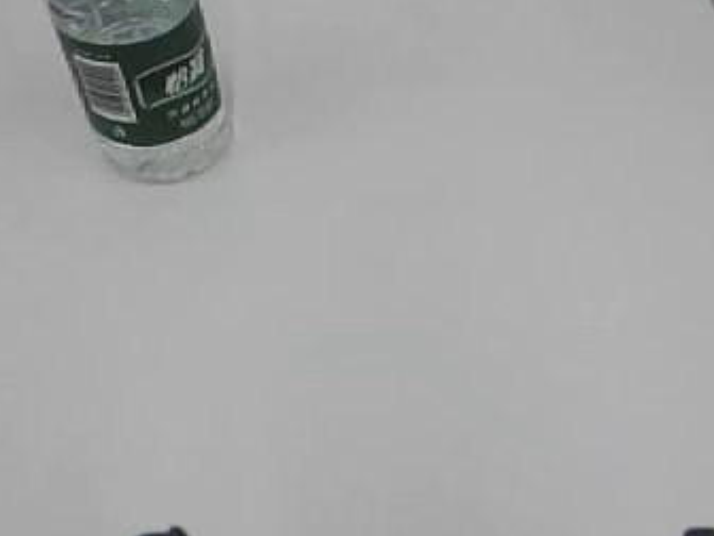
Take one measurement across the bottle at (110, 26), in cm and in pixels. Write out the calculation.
Real span ≈ 5.5 cm
Endpoints: (58, 41), (199, 3)
Span in pixels = √((199 − 58)² + (41 − 3)²) = 146 px
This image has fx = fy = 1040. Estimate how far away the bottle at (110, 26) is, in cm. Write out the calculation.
Depth = focal length × real span ÷ span in pixels = 1040 × 5.5 ÷ 146 = 39.2 cm
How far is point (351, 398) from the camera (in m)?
0.38
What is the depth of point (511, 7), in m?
0.53
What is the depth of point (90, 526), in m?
0.35
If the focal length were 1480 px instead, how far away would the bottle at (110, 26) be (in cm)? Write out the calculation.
Depth = focal length × real span ÷ span in pixels = 1480 × 5.5 ÷ 146 = 55.8 cm
